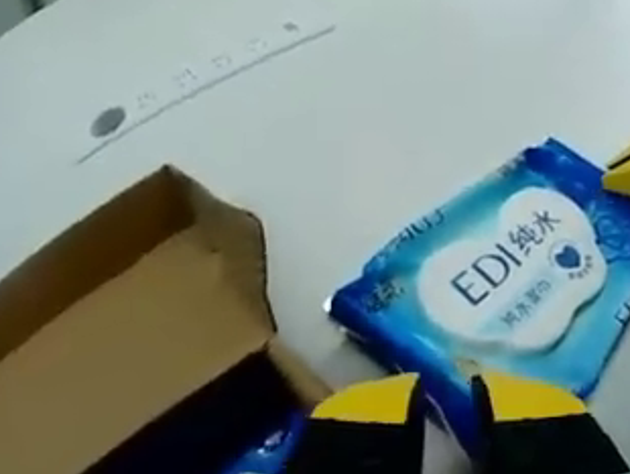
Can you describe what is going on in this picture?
A gripper with black and yellow fingertips is close to a shiny blue packet with a white cloud-shaped label. An open brown cardboard box sits to the left, with something blue inside it. Everything is on a plain white surface.

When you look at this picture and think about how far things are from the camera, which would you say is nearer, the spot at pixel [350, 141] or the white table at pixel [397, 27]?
spot at pixel [350, 141]

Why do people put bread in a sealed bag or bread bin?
It keeps the bread from drying out and going stale too quickly.

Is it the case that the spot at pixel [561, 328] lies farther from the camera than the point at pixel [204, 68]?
No

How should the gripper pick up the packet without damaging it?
Gently, by its edge

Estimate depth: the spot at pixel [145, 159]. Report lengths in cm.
33.3

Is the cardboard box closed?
No, the box is open at the top.

